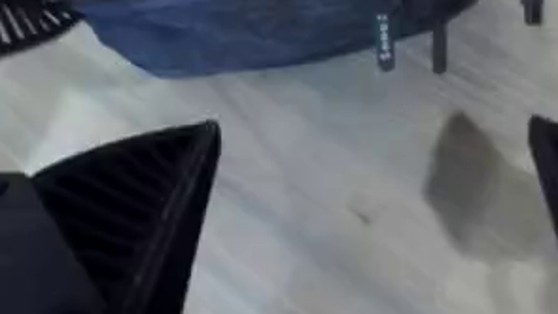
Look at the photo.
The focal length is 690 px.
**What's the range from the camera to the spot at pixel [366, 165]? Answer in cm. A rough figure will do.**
39

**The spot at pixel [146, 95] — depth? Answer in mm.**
464

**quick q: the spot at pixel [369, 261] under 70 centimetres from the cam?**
Yes.

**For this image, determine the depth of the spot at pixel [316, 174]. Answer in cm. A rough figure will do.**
40

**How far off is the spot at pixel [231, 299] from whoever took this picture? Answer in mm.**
440

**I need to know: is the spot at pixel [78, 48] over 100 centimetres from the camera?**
No.

